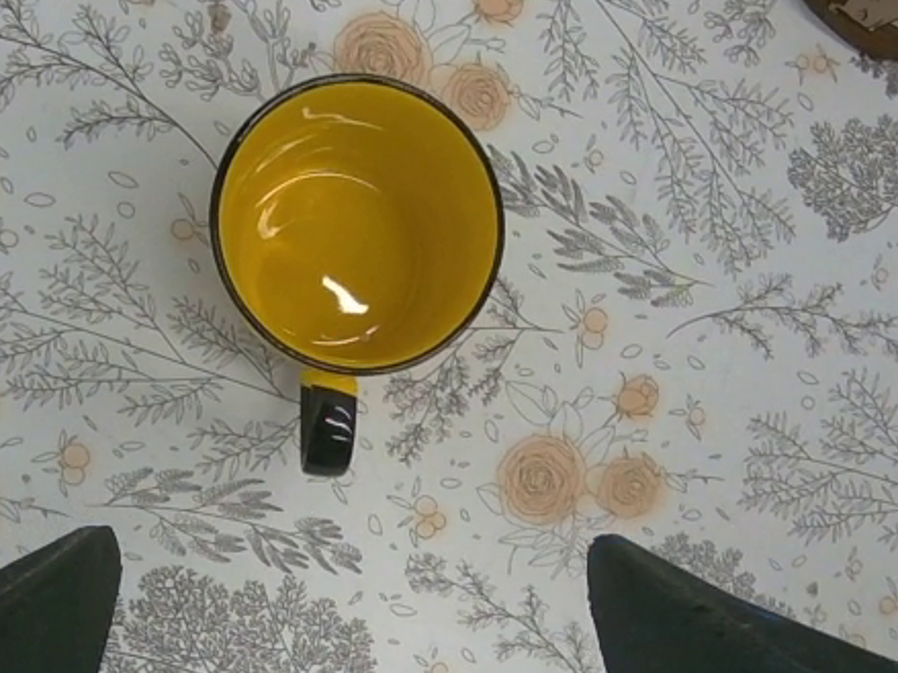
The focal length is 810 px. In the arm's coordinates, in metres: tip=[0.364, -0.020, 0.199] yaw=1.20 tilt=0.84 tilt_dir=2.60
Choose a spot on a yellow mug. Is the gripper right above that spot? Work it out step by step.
Yellow mug: at (354, 199)
Going straight down, the gripper lands at: (271, 475)
Error right in the picture ≈ 0.030 m
Error up in the picture ≈ 0.107 m
Picture right, in the arm's axes = (cos(yaw), sin(yaw)) = (cos(1.20), sin(1.20)) = (0.362, 0.932)
Picture up, in the arm's axes = (-sin(yaw), cos(yaw)) = (-0.932, 0.362)
Move = error right * picture right + error up * picture up = 0.030 * (0.362, 0.932) + 0.107 * (-0.932, 0.362) = (-0.089, 0.067) m
New position = tip + move = (0.364, -0.020) + (-0.089, 0.067) = (0.275, 0.047) m
Length of the move = sqrt((-0.089)^2 + 0.067^2) = 0.111 m
Lined up (within 0.02 m)? 0.111 >= 0.02, so no
